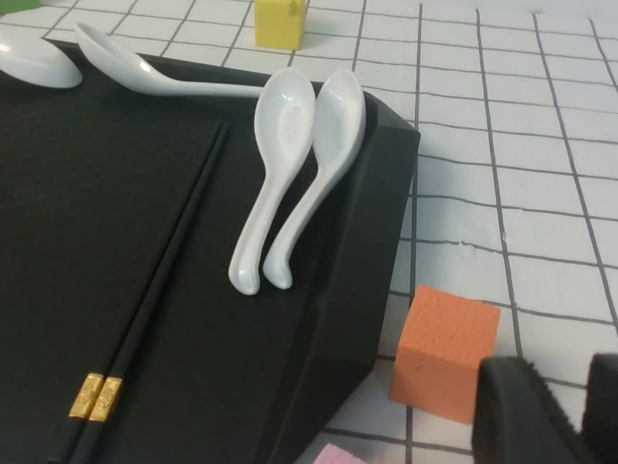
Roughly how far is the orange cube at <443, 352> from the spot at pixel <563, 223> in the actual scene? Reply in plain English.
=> The Euclidean distance from the orange cube at <443, 352> to the spot at pixel <563, 223> measures 16.0 centimeters.
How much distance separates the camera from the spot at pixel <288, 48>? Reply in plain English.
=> The distance between the lens and the spot at pixel <288, 48> is 51.7 centimeters.
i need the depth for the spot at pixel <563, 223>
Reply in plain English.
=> The estimated depth of the spot at pixel <563, 223> from the camera is 36.8 centimeters.
